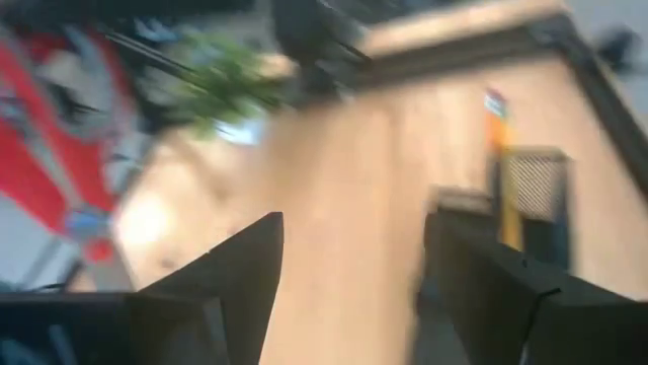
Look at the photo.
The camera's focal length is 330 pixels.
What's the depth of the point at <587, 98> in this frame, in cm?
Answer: 39.5
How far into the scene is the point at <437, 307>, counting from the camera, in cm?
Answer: 29.6
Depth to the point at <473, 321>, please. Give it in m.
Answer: 0.077
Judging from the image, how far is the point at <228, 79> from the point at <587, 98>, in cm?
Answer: 47.5
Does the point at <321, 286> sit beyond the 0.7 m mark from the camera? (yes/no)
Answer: no
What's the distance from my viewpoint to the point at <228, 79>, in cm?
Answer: 48.7
